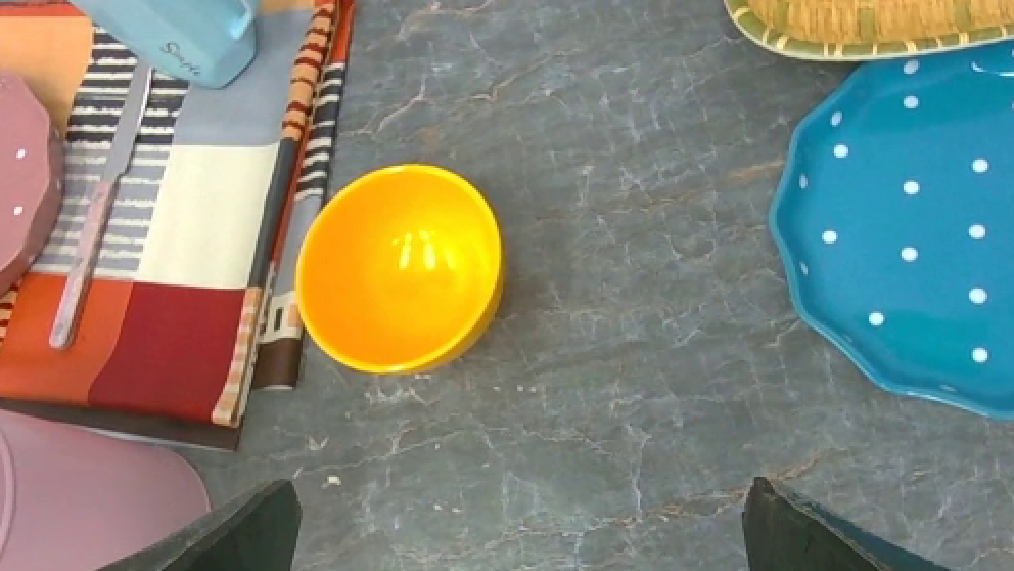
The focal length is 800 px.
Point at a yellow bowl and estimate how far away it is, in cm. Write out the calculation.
Location: (399, 262)
Endpoints: (399, 166), (399, 371)
Size in the image = 371 - 166 = 205 px
Physical size: about 10.8 cm
Distance from the camera = focal length * physical size / size in the image = 800 * 10.8 / 205 = 42.1 cm
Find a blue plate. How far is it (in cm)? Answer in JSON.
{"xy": [980, 211], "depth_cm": 38.8}
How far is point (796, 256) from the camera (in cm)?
39.8
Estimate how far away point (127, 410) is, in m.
0.48
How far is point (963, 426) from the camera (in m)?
0.38
